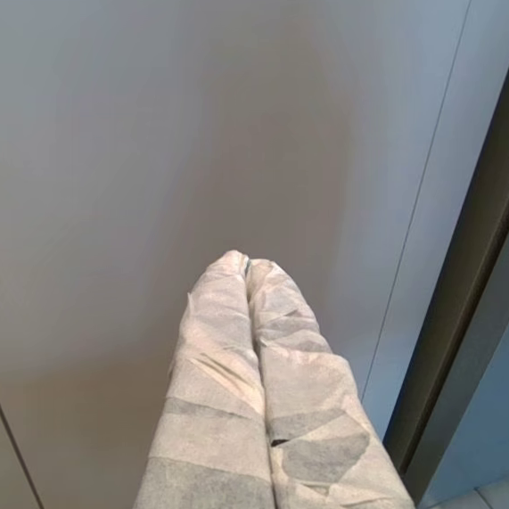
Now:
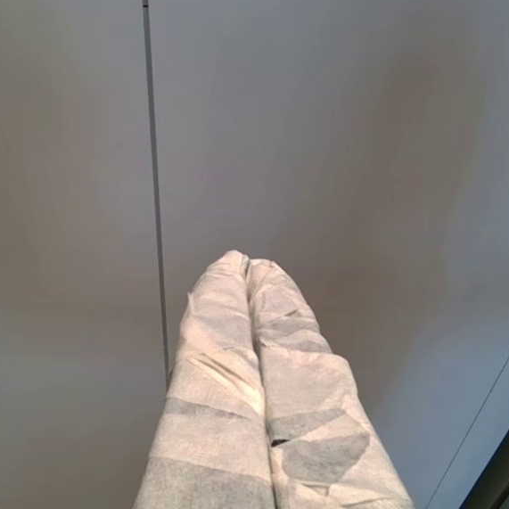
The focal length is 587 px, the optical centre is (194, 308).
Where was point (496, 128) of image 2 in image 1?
out of view
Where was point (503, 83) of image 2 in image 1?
out of view
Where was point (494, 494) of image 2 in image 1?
[421, 403]
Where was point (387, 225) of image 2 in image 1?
[218, 19]
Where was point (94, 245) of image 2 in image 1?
out of view
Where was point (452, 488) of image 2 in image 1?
[375, 409]
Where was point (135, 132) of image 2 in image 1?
out of view
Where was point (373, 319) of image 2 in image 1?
[233, 186]
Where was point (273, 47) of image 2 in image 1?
out of view
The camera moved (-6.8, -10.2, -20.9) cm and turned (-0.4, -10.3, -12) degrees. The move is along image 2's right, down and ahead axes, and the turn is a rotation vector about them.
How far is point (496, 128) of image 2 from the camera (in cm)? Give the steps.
In image 1: out of view, so can't triangulate
Depth ≈ 52.9 cm
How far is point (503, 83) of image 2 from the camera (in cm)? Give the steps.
In image 1: out of view, so can't triangulate
Depth ≈ 49.9 cm
